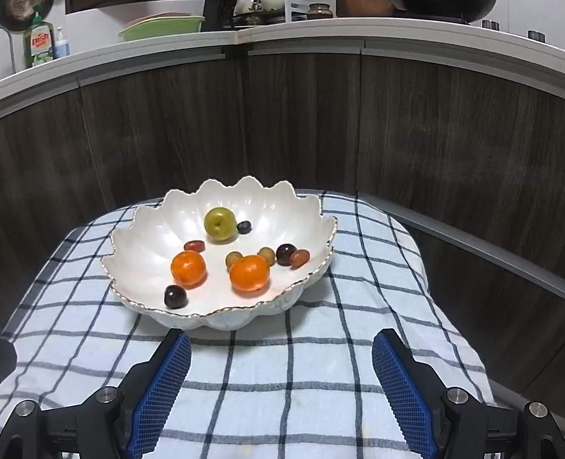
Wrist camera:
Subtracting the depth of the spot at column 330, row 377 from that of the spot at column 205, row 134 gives 21.3 in.
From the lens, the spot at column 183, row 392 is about 9.8 in away.
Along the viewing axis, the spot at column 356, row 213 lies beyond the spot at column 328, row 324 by 7.4 in.
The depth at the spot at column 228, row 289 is 14.2 in.
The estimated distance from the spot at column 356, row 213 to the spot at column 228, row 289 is 10.0 in.
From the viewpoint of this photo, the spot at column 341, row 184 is 28.3 in away.
